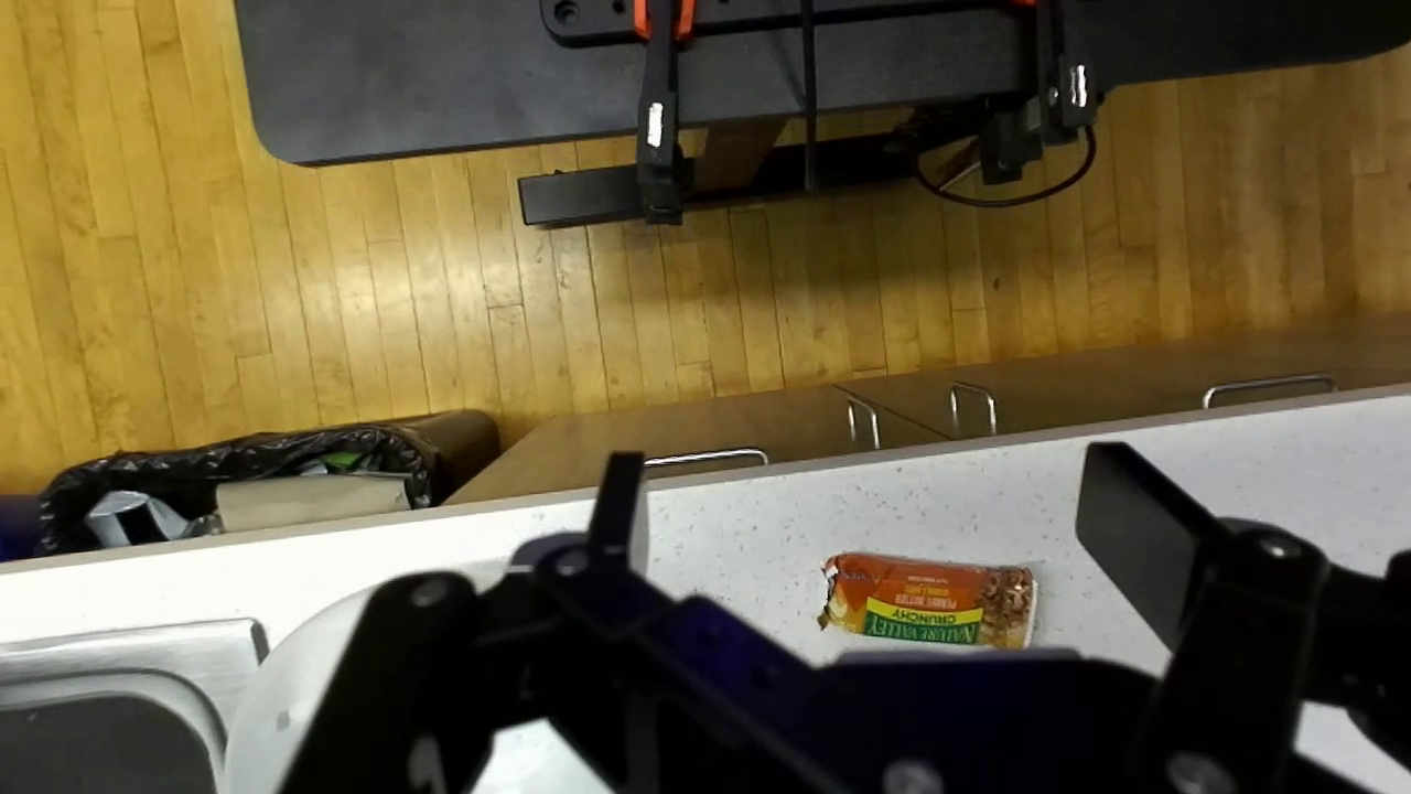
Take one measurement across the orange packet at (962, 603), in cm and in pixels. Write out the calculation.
Physical span ≈ 12.2 cm
Endpoints: (828, 592), (1035, 609)
Apparent span = √((1035 − 828)² + (609 − 592)²) = 208 px
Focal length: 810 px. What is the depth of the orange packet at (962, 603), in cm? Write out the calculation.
Depth = focal length × physical span / apparent span = 810 × 12.2 / 208 = 47.5 cm
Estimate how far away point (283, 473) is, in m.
0.873
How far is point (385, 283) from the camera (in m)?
1.279
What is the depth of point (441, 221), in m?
1.276
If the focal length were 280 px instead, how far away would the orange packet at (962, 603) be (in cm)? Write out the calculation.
Depth = focal length × physical span / apparent span = 280 × 12.2 / 208 = 16.4 cm
